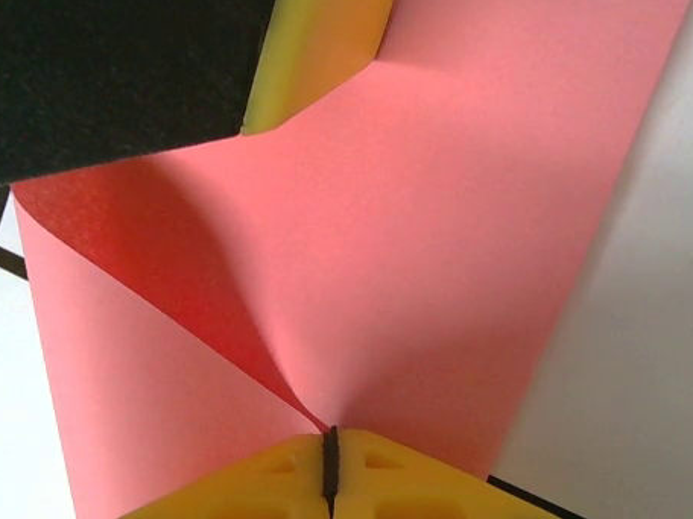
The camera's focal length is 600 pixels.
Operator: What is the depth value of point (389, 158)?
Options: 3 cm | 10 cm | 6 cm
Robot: 10 cm
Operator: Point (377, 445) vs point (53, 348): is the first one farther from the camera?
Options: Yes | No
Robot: No
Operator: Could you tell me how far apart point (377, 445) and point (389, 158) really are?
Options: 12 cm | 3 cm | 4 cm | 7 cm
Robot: 4 cm
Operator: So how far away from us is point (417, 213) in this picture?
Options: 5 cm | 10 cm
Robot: 10 cm
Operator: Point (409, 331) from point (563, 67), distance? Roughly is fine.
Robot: 5 cm
